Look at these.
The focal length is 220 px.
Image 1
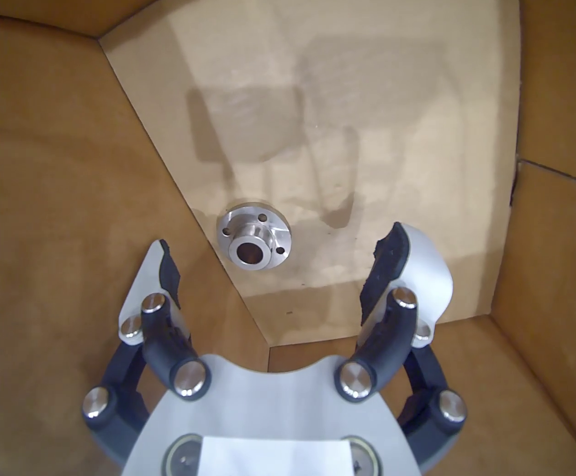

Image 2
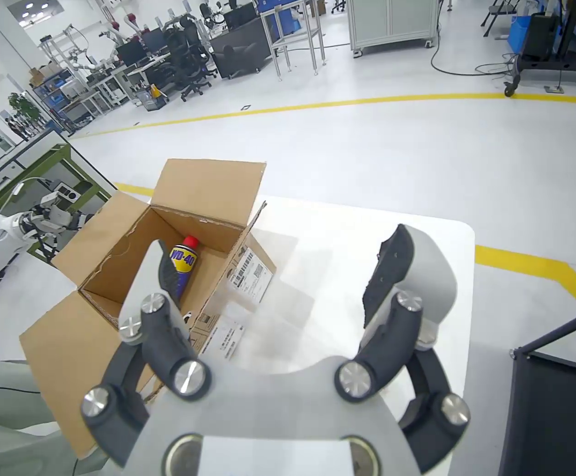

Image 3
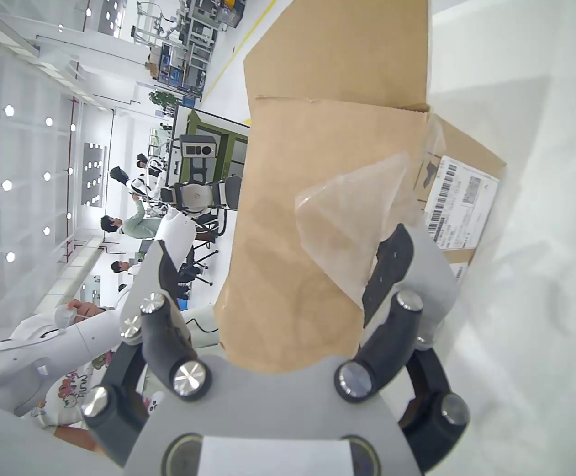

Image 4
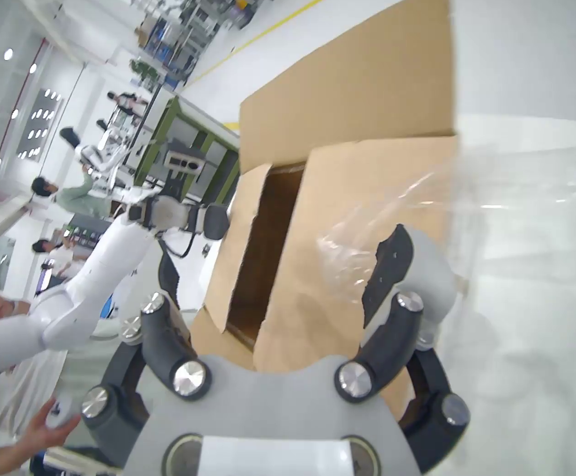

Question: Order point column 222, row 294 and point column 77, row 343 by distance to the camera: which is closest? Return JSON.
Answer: {"estimate": "point column 222, row 294"}

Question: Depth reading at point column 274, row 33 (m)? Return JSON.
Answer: {"estimate_m": 2.414}

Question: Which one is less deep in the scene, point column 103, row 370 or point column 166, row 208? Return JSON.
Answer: {"estimate": "point column 166, row 208"}

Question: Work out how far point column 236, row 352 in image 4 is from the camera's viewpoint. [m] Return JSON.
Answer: {"estimate_m": 0.272}

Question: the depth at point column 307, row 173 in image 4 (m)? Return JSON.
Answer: {"estimate_m": 0.227}

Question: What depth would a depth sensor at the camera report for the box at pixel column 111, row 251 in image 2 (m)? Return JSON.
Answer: {"estimate_m": 0.455}

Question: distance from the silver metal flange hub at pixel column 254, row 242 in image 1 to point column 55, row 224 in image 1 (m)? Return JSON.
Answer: {"estimate_m": 0.099}

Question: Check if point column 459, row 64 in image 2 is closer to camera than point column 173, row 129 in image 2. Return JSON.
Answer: {"estimate": true}

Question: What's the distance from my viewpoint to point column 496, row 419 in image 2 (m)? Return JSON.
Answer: {"estimate_m": 0.652}

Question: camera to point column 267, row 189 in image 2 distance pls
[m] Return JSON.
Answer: {"estimate_m": 1.653}

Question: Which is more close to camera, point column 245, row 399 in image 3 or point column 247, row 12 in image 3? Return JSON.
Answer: {"estimate": "point column 245, row 399 in image 3"}

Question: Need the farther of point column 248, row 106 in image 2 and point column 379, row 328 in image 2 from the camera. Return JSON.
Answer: {"estimate": "point column 248, row 106 in image 2"}

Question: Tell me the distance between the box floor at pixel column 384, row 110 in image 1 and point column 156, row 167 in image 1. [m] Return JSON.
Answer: {"estimate_m": 0.142}

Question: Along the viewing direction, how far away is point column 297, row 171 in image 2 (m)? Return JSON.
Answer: {"estimate_m": 1.669}

